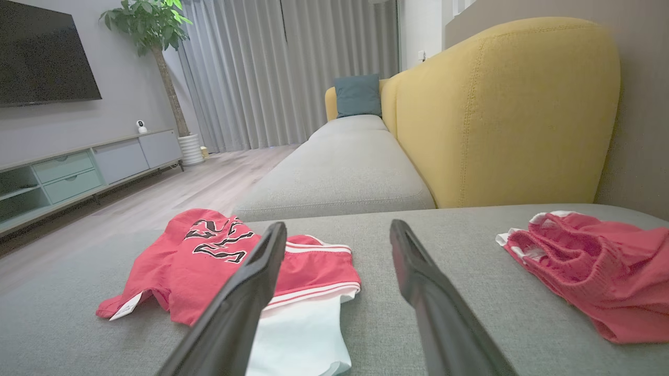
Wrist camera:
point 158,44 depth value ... 2.88 m
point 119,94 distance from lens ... 2.62 m
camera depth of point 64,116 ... 2.09 m
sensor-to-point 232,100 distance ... 3.67 m
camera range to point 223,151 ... 3.98 m
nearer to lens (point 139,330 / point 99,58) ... Point 139,330
